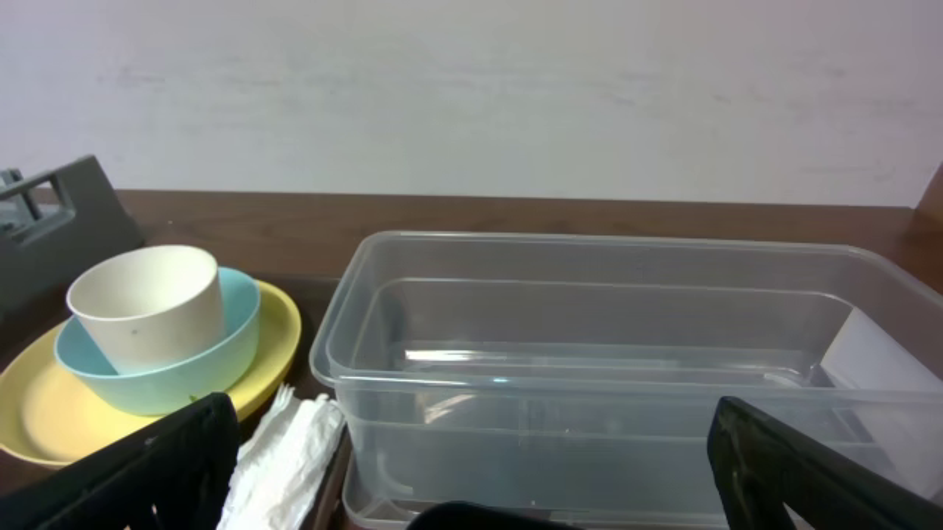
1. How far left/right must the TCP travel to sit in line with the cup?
Laterally, the cup lies away from the gripper tips by 221 millimeters left.
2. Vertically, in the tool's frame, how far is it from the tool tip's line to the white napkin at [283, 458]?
Aligning the fingers with the white napkin at [283, 458], as seen in the wrist camera, takes a vertical move of 127 millimeters down.
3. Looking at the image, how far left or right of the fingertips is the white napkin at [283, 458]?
Lining my fingers up with the white napkin at [283, 458] takes a sideways move of 98 millimeters left.
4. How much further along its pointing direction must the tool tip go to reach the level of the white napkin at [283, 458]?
The forward offset of the white napkin at [283, 458] from the gripper's fingertips along the tool axis is 113 millimeters.
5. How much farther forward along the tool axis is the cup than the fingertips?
Along where the gripper points, the separation between its tips and the cup is 211 millimeters.
